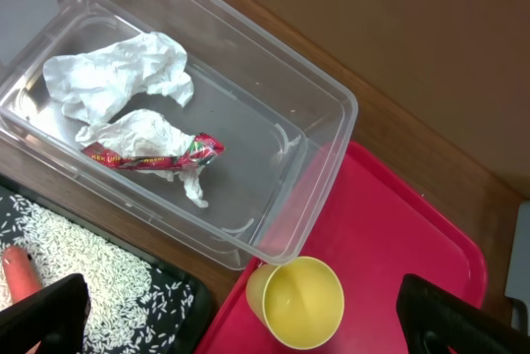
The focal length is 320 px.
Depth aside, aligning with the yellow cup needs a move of 2.0 inches right and 7.0 inches down.
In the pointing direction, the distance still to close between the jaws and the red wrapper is 8.4 inches.
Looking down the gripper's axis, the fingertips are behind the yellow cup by 6.7 inches.
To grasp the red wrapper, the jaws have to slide left.
